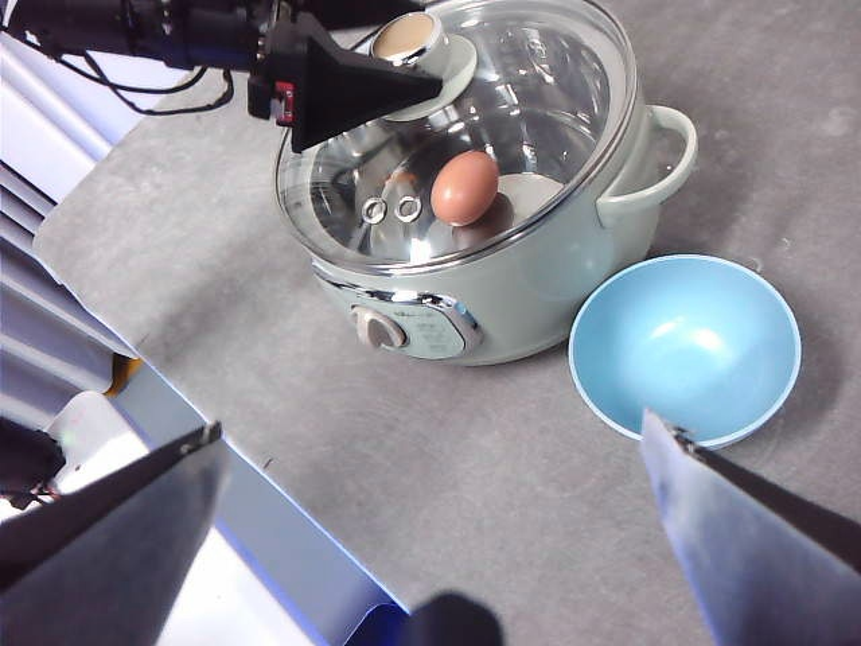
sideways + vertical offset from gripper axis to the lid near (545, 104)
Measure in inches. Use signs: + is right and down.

[3.0, -2.3]

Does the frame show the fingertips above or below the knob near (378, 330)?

Below.

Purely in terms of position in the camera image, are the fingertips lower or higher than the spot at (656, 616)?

Higher.

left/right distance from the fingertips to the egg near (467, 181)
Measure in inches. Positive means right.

0.7

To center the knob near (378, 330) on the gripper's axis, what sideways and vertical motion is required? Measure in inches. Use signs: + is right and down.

[-1.5, 2.7]

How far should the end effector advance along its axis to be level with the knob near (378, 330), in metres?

0.235

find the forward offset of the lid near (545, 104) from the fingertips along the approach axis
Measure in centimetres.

34.9

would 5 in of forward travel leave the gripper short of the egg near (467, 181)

Yep.

